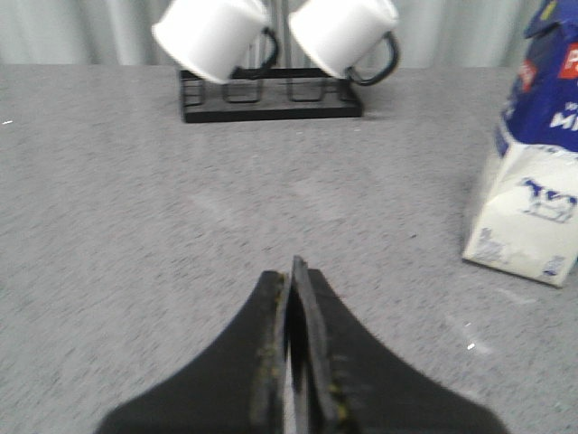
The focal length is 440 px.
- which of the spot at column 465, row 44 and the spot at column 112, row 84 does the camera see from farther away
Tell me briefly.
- the spot at column 465, row 44
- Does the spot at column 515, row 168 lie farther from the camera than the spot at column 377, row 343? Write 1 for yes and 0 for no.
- 1
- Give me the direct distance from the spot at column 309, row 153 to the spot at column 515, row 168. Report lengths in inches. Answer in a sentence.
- That's roughly 9.0in.
